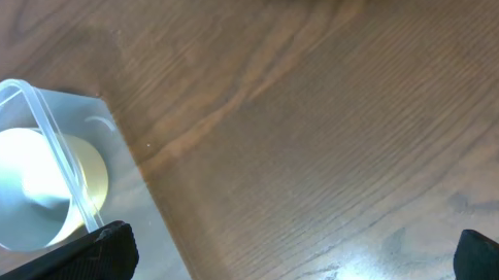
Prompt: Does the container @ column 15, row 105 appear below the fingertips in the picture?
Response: No.

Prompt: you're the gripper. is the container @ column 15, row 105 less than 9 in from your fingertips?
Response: No.

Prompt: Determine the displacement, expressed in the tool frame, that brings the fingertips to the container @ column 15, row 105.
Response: Left: 10.0 in, then down: 1.3 in, then forward: 8.4 in.

